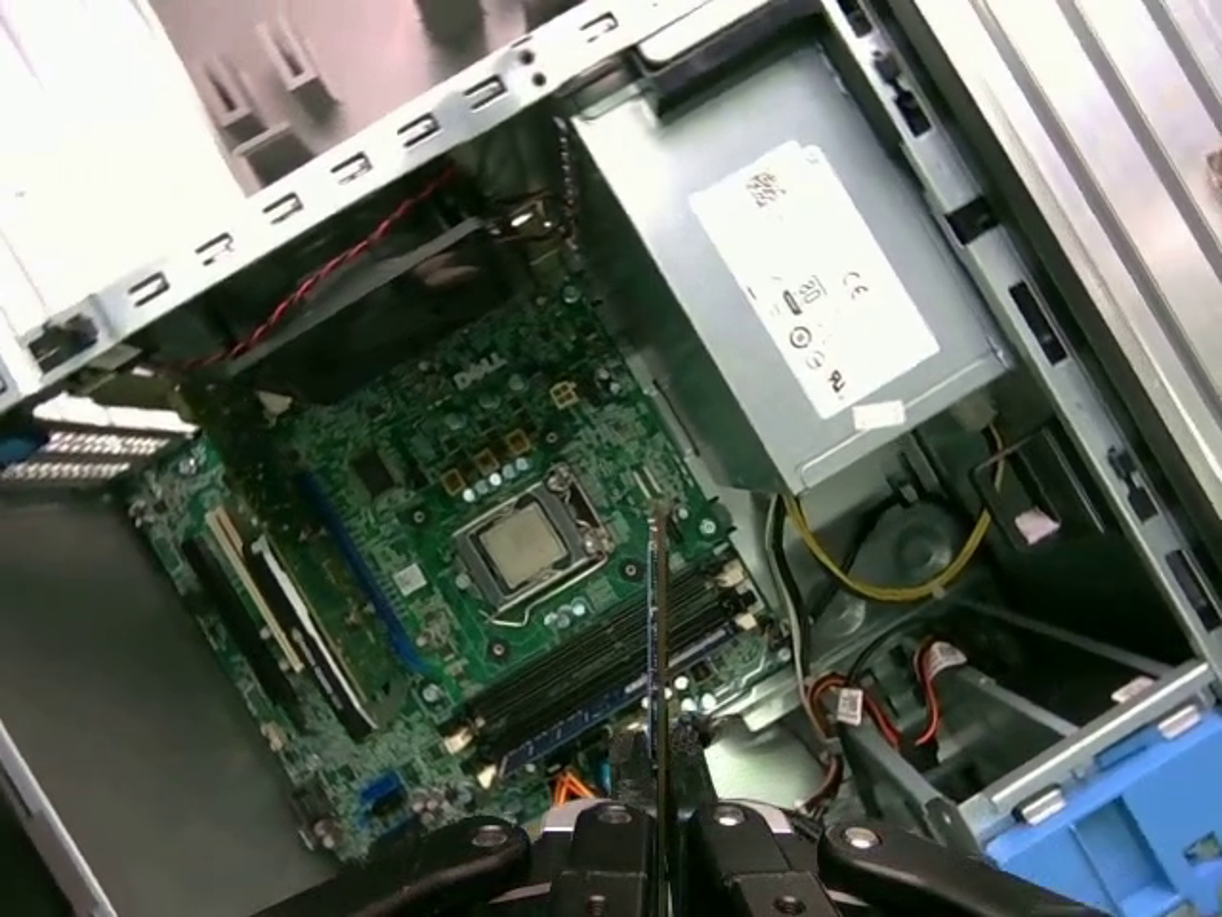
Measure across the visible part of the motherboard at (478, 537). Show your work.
Physical size ≈ 24.2 cm
Edges: (228, 672), (669, 435)
Size in pixels = √((669 − 228)² + (672 − 435)²) = 501 px
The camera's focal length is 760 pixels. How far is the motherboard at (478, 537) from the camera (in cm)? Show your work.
Depth = focal length × physical size / size in pixels = 760 × 24.2 / 501 = 36.7 cm
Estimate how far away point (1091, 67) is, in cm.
38.7
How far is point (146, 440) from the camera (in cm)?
33.6
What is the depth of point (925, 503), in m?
0.381
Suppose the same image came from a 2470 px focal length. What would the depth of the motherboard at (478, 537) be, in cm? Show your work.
Depth = focal length × physical size / size in pixels = 2470 × 24.2 / 501 = 119.3 cm
